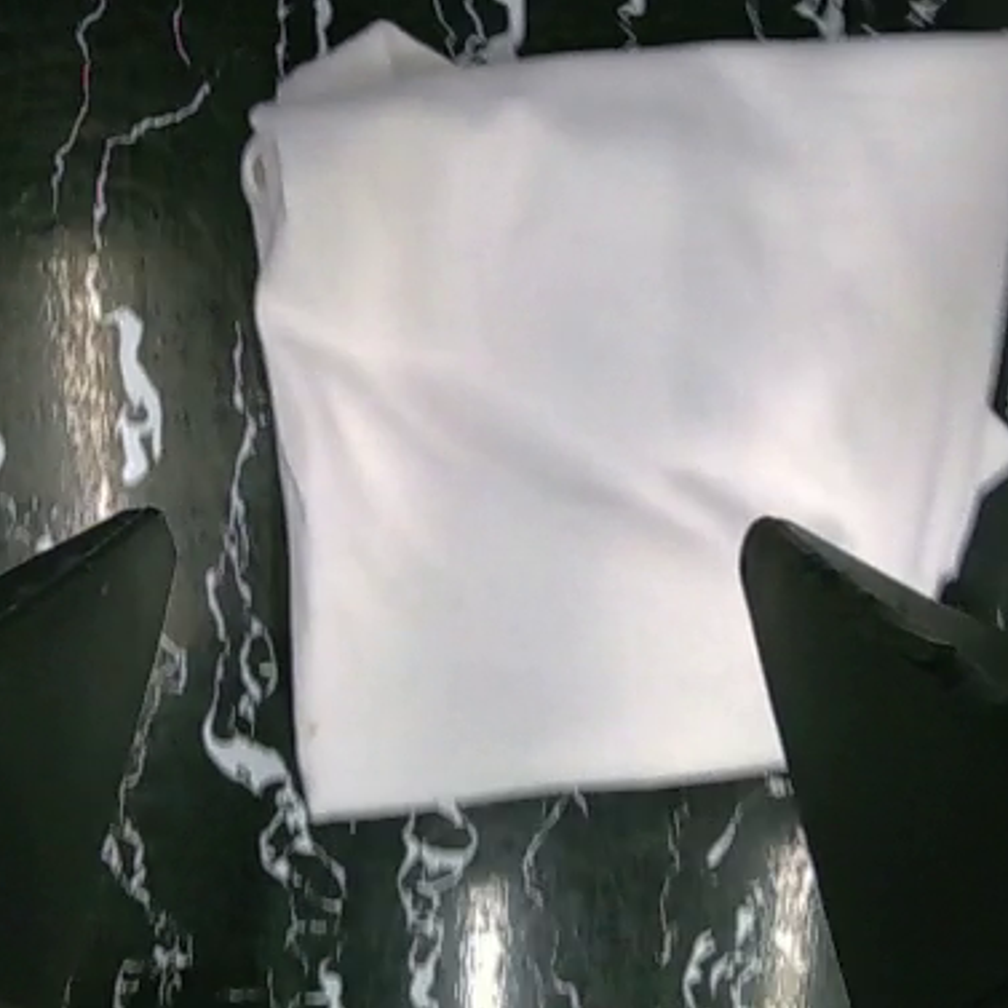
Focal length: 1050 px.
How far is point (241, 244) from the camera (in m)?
0.301
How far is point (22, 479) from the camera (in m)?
0.308
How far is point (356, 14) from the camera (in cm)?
29.0
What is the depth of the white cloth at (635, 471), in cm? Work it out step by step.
Actual size ~ 22.1 cm
Edge pixels: (630, 784), (642, 52)
Apparent size = sqrt((642 - 630)**2 + (784 - 52)**2) = 732 px
Depth = focal length * actual size / apparent size = 1050 * 22.1 / 732 = 31.7 cm
